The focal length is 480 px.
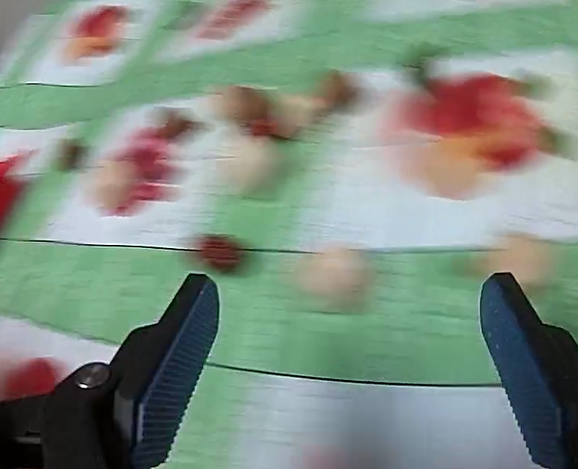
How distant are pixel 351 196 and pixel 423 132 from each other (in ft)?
0.167

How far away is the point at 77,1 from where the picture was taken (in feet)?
1.699

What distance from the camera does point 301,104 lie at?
0.906ft

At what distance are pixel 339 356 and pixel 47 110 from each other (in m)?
0.416

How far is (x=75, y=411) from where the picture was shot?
0.073 meters

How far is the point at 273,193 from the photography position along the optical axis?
24.3 cm

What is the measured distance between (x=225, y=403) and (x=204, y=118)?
199mm

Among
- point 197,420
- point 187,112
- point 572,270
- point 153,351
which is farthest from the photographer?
point 187,112

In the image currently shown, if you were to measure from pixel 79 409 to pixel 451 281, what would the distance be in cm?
14.2

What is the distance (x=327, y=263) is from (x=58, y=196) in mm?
227

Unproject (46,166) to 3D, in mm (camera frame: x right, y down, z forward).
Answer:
(-208, -50, 366)

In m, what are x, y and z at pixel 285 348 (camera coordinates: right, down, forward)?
(-0.002, 0.045, 0.186)

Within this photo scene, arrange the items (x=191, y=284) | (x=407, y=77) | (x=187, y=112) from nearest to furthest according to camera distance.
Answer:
(x=191, y=284)
(x=407, y=77)
(x=187, y=112)

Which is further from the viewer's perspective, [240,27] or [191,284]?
[240,27]

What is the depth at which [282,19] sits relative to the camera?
36.7 centimetres

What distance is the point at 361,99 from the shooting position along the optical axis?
263 millimetres

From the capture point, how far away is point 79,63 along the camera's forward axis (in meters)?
0.461

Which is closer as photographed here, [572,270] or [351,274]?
[572,270]

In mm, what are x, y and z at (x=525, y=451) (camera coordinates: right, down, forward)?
(71, 72, 127)

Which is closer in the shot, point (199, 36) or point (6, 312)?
point (6, 312)

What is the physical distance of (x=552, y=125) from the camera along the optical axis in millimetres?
199

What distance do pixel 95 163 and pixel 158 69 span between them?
0.115 meters

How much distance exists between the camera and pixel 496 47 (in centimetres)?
24.9
